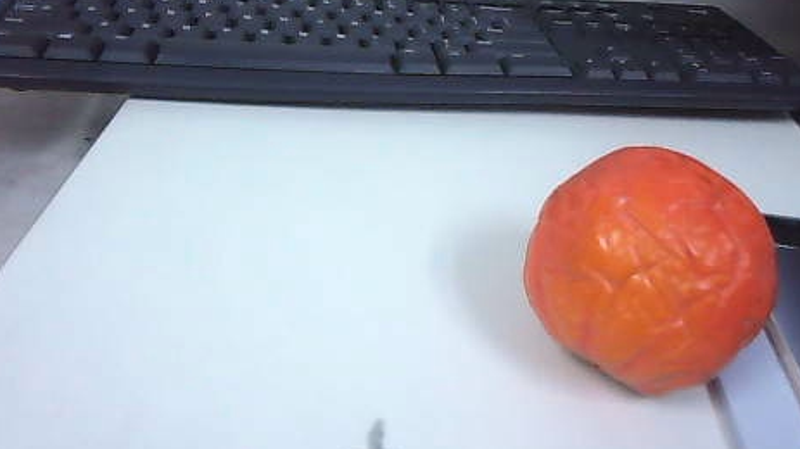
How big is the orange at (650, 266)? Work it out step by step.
Physical size ≈ 7.2 cm
Endpoints: (548, 198), (753, 335)
Size in the image = √((753 − 548)² + (335 − 198)²) = 247 px
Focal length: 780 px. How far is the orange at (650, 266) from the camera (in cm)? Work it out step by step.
Distance from the camera = focal length × physical size / size in the image = 780 × 7.2 / 247 = 22.7 cm
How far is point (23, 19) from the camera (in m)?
0.38
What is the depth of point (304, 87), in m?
0.38
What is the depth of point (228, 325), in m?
0.25
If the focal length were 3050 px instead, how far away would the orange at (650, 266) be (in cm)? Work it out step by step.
Distance from the camera = focal length × physical size / size in the image = 3050 × 7.2 / 247 = 88.9 cm
